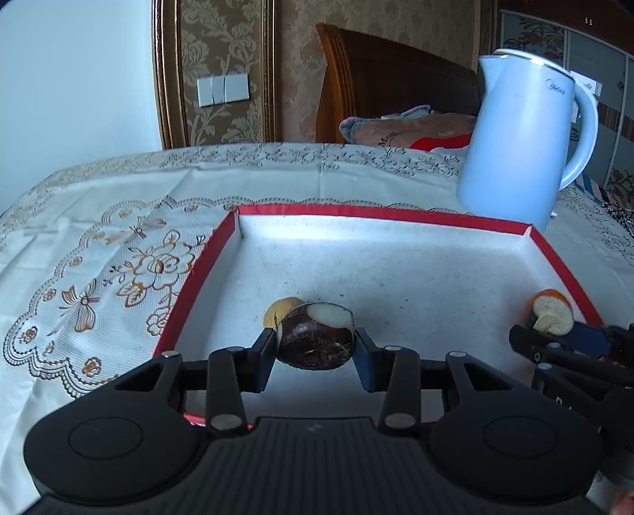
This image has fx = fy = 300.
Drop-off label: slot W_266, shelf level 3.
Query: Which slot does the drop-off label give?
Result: W_266
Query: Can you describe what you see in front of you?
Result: My black gripper is in front of a dark, round item with a pale patch in a white, red-edged tray, on a table with an embroidered cloth, with a light blue pitcher and a wooden headboard behind.
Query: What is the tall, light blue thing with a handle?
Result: A pitcher or kettle
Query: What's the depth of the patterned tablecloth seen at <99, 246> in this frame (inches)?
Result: Approximately 10.8 inches.
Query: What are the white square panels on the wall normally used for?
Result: Switching lights on and off
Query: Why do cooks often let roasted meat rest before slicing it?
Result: So it keeps its juices
